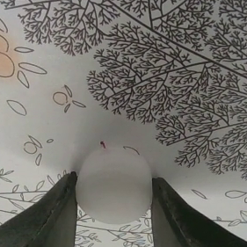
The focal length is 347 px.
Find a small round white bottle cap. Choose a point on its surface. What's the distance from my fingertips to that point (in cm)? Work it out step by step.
Where the fingertips would meet: at (114, 183), depth ≈ 14.9 cm
Small round white bottle cap: at (114, 184), depth ≈ 13.5 cm
Forward = object depth − fingertip depth = 13.5 − 14.9 = -1.4 cm
Right of the fingertips ≈ 0.0 cm
Down from the fingertips ≈ -0.1 cm
Distance = √(forward² + right² + down²) = √((-1.4)² + 0.0² + (-0.1)²) = 1.4 cm
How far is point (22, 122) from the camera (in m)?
0.14
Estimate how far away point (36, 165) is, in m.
0.15
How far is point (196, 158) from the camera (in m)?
0.14
